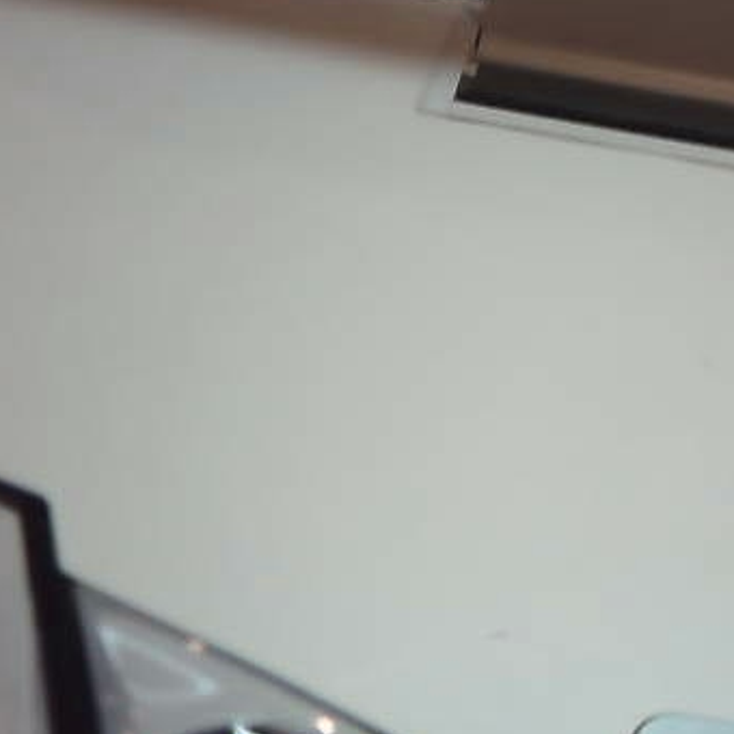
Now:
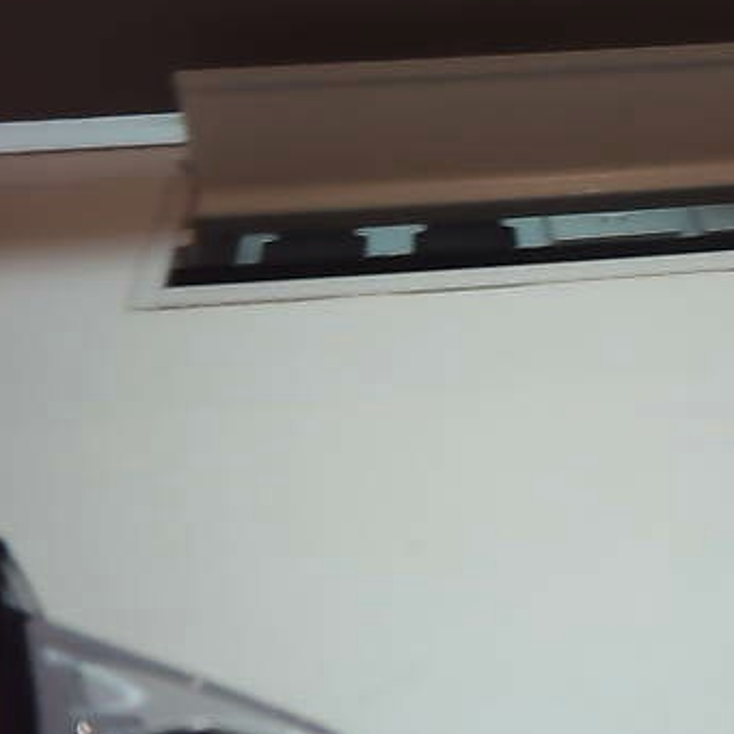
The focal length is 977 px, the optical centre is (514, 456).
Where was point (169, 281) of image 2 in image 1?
[459, 97]
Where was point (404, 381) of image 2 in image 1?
[694, 228]
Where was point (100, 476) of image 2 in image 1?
[395, 235]
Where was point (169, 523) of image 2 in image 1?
[463, 288]
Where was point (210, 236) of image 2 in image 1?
[497, 72]
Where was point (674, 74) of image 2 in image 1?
out of view
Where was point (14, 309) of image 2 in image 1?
[309, 87]
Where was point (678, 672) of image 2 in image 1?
out of view
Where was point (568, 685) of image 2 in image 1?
out of view
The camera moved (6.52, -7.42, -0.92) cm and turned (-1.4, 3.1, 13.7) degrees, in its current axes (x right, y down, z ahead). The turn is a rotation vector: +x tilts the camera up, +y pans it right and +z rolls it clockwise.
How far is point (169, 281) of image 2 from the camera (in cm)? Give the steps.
Same point in image 1: (459, 97)
Lens distortion: small
With the camera's turn undone = (459, 97) rotated by (1.4, -3.1, -13.7) degrees = (318, 97)
Disparity in y = 97 - 281 = -184 px
Pixels from centre = 97 - 456 = -359 px
Depth = (focal length * move down - pixels from centre * move ahead) / disparity = (977 * (-7.42) - (-359) * (-0.92)) / (-184) = (-7249.34 - 330.28) / (-184) = -7579.62 / (-184) = 41.2 cm
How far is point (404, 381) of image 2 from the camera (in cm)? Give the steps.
Same point in image 1: (694, 228)
Lens distortion: small
With the camera's turn undone = (694, 228) rotated by (1.4, -3.1, -13.7) degrees = (580, 175)
Disparity in y = 175 - 381 = -206 px
Pixels from centre = 175 - 456 = -281 px
Depth = (focal length * move down - pixels from centre * move ahead) / disparity = (977 * (-7.42) - (-281) * (-0.92)) / (-206) = (-7249.34 - 258.52) / (-206) = -7507.86 / (-206) = 36.4 cm
